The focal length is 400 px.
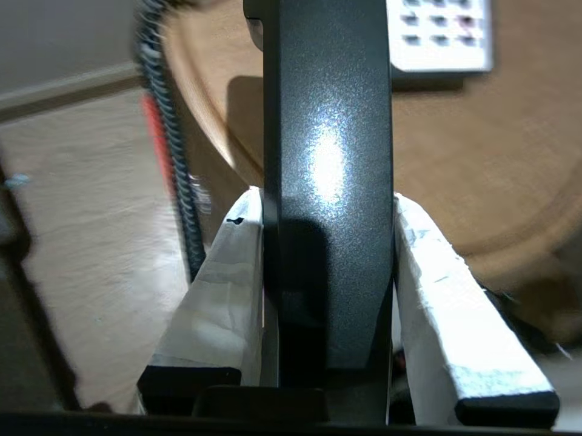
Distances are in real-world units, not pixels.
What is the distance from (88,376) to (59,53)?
0.57m

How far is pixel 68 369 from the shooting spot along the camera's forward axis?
72.6 centimetres

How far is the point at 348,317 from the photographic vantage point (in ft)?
0.29

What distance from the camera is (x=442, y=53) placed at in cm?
26.6

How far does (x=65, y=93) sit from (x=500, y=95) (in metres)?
0.76

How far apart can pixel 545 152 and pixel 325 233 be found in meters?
0.31

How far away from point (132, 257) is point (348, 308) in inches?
30.30

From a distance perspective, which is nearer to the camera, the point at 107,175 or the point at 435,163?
the point at 435,163

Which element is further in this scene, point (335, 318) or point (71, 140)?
point (71, 140)

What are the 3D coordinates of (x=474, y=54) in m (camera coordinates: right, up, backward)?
(0.126, 0.113, -0.272)

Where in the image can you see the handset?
(328, 120)

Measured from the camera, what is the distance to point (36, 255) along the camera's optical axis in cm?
74.2

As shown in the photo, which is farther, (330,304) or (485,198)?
(485,198)

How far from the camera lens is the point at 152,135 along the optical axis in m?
0.83

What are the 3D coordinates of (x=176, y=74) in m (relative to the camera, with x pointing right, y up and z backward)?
(-0.071, 0.089, -0.244)

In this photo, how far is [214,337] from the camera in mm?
61

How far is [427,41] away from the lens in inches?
10.31

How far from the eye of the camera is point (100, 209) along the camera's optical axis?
0.78 metres
